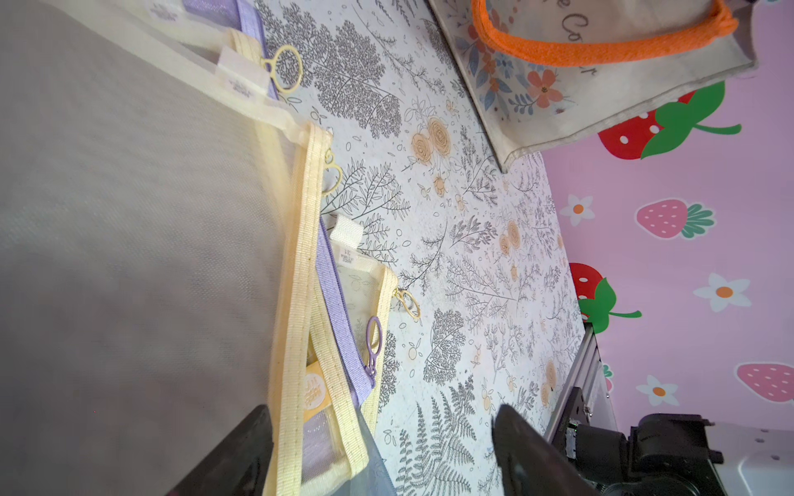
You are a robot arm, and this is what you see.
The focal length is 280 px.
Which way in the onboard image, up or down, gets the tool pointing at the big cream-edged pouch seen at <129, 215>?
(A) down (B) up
B
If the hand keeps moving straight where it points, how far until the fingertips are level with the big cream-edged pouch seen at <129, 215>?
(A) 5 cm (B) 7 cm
A
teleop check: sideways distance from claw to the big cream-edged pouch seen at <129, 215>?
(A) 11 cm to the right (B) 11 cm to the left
B
